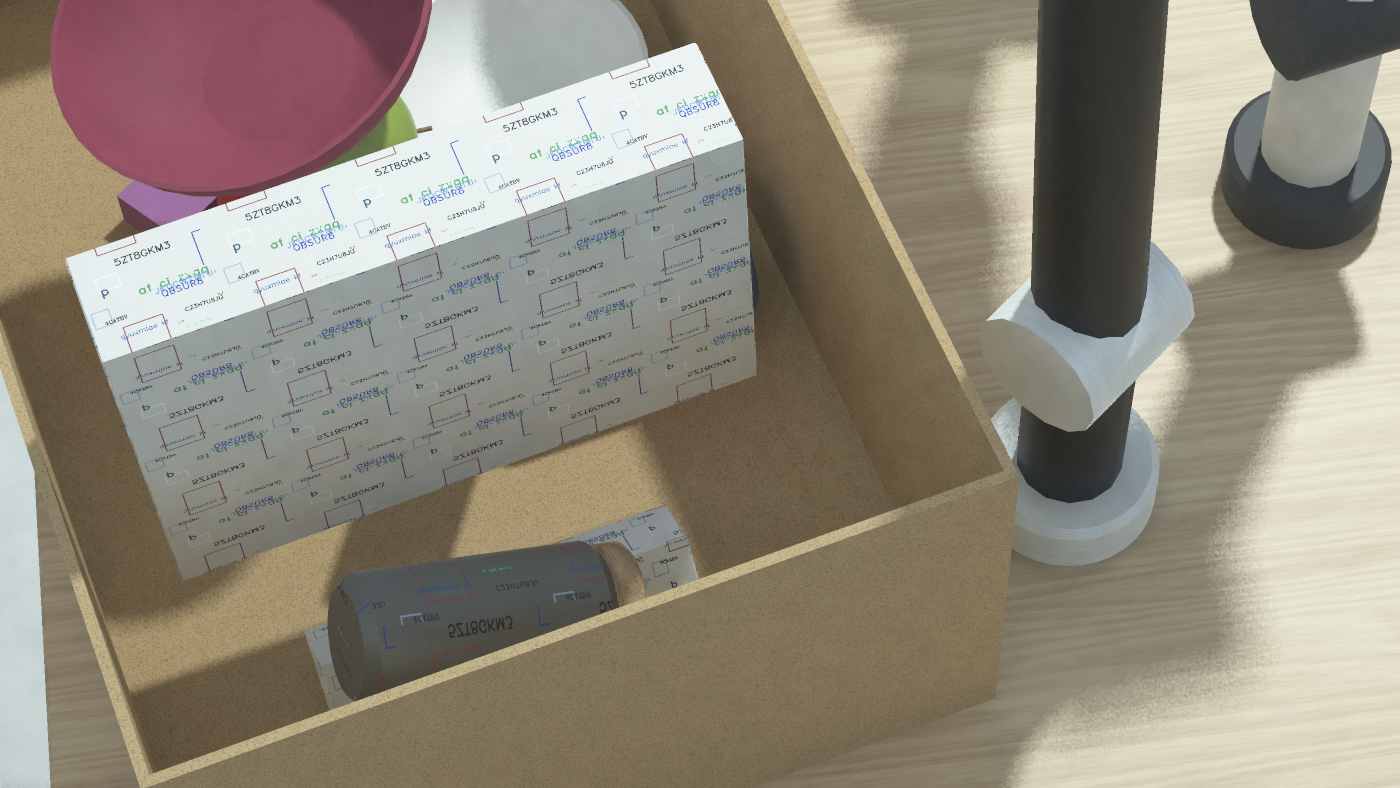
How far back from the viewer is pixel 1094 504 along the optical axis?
5.655ft

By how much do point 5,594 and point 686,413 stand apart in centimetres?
96.9

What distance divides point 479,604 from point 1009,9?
0.527 metres

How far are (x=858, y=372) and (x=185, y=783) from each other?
0.438 meters

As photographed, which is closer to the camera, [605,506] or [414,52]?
[414,52]

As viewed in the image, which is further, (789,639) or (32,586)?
(32,586)

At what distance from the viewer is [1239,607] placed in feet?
5.681

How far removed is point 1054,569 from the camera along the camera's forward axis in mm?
1745

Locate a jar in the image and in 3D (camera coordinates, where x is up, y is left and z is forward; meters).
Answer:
(468, 608), at (-0.098, 0.106, 1.594)

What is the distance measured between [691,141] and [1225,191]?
445 mm

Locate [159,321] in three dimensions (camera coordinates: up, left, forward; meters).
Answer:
(0.031, 0.228, 1.469)

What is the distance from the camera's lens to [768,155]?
1.770 metres

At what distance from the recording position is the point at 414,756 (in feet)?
4.998

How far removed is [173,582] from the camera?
175.0 cm

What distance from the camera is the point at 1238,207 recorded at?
6.029ft

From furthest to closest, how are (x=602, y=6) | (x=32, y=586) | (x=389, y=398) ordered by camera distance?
1. (x=32, y=586)
2. (x=602, y=6)
3. (x=389, y=398)

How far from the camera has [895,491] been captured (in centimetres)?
174.6

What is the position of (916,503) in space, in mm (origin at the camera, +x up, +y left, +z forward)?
(-48, -94, 1515)
